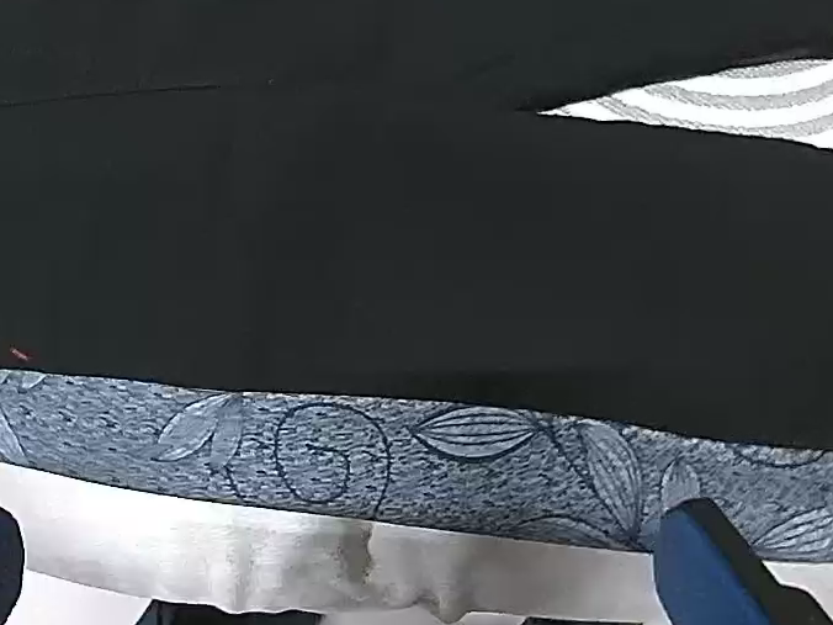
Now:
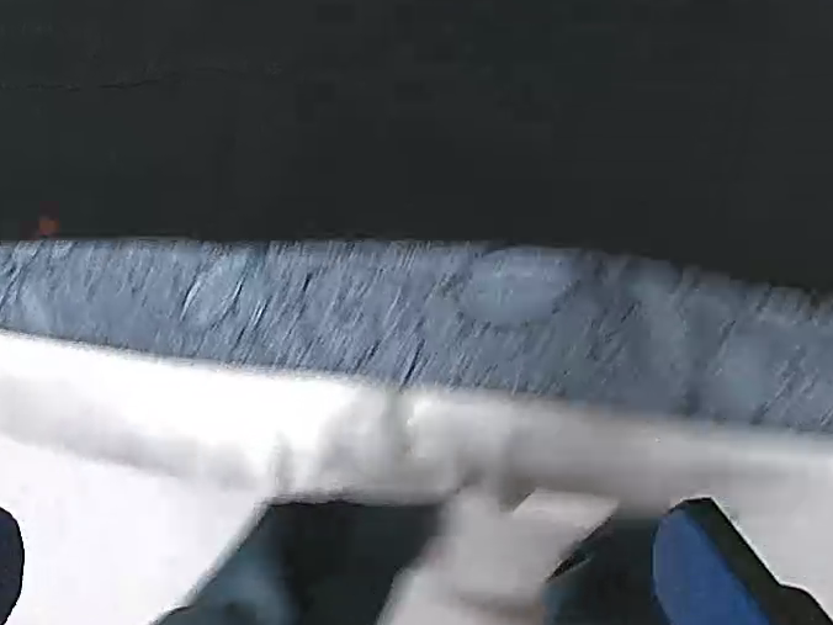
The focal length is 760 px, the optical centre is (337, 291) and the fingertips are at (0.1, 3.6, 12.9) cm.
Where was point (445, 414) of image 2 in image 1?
[403, 542]
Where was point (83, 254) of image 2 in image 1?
[56, 386]
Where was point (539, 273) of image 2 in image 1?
[504, 415]
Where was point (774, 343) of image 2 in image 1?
[712, 469]
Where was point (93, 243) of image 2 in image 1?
[67, 377]
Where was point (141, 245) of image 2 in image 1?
[117, 383]
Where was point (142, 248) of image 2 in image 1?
[118, 385]
